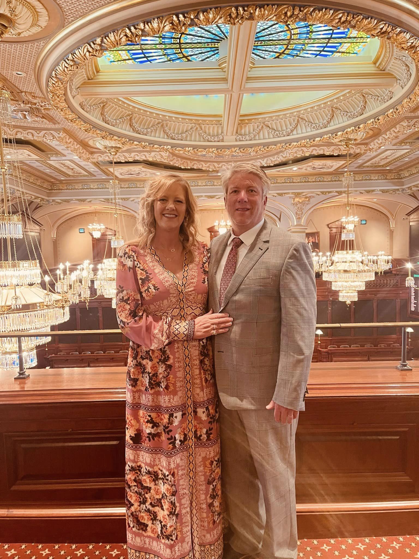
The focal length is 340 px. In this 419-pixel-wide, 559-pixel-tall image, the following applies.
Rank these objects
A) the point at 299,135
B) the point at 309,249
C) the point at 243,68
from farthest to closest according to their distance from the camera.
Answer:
the point at 299,135
the point at 243,68
the point at 309,249

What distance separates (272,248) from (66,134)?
495cm

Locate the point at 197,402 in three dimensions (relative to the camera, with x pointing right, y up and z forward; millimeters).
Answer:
(-53, -567, 1561)

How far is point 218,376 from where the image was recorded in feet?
4.99

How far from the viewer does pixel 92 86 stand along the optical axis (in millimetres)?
3918

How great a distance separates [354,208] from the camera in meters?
12.2

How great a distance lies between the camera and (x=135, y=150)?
645 cm

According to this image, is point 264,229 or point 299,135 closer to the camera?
point 264,229

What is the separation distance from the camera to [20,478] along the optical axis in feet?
6.67

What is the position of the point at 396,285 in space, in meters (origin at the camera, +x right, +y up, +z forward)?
(6.63, -0.22, 12.02)

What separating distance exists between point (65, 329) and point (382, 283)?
1144 cm

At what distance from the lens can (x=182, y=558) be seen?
1552mm

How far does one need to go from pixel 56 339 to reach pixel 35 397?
32.4ft

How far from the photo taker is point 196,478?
1.59 metres

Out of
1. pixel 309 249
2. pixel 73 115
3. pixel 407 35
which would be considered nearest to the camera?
pixel 309 249

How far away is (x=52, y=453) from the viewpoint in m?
2.03

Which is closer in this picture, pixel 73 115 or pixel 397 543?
pixel 397 543

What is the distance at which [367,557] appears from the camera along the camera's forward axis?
184 centimetres

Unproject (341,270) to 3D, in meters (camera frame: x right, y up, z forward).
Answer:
(2.32, 0.17, 5.98)

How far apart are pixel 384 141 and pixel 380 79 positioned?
2404 mm

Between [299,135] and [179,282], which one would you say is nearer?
[179,282]

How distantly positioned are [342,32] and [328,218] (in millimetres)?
10597

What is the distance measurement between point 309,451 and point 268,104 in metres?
5.32
